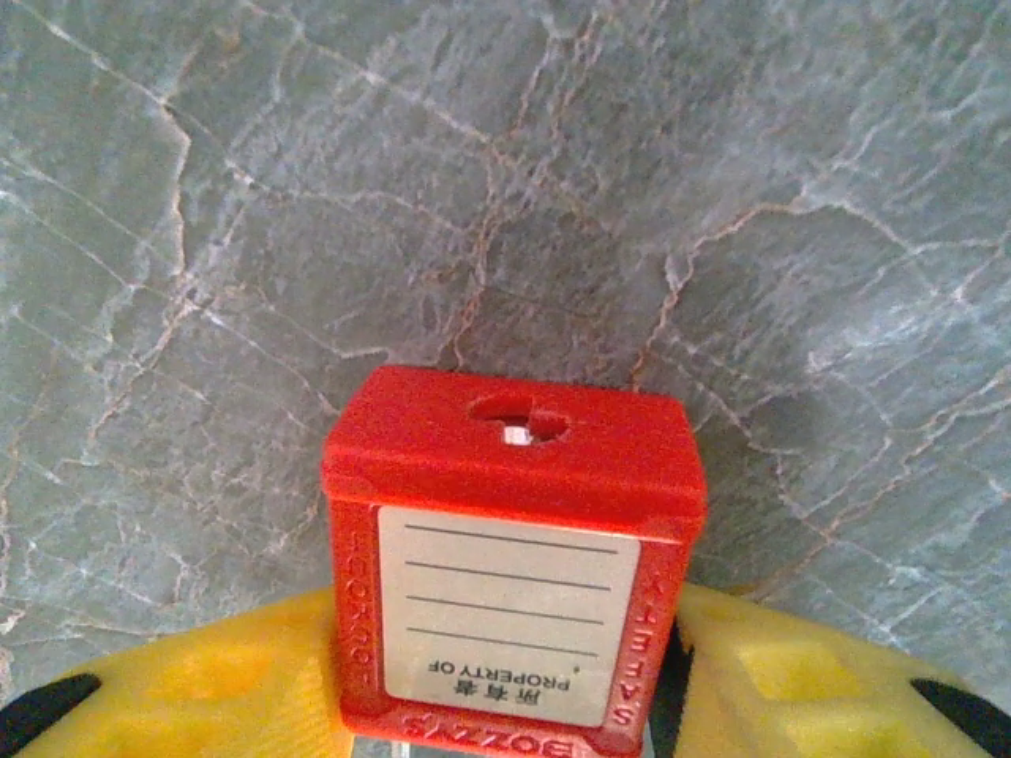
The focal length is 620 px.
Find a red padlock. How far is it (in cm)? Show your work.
Position in the image: (517, 520)
Endpoints: (334, 548), (679, 586)
Span in the image = sqrt((679 - 334)^2 + (586 - 548)^2) = 347 px
True span: about 3.6 cm
Distance from the camera = focal length * true span / span in the image = 620 * 3.6 / 347 = 6.4 cm
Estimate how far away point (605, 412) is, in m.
0.071
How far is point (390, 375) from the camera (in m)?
0.076
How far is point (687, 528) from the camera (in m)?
0.061
